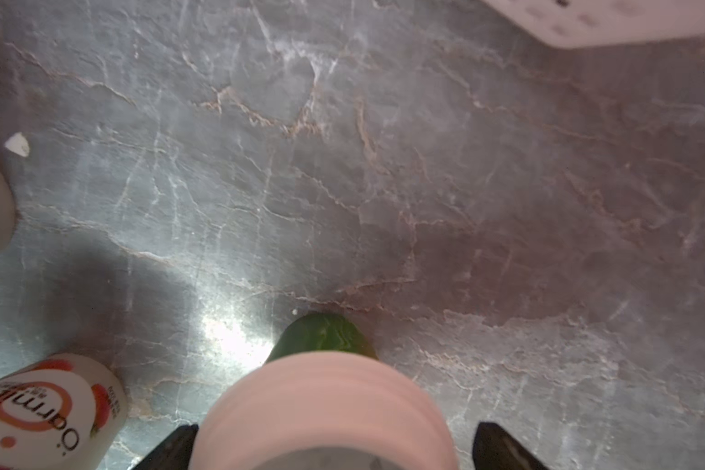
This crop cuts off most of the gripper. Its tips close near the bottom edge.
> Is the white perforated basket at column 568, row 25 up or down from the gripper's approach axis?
You'd move up.
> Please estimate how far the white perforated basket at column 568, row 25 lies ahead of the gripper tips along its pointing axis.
79 millimeters ahead.
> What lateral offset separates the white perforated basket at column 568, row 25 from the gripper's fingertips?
I'd say 87 millimeters right.
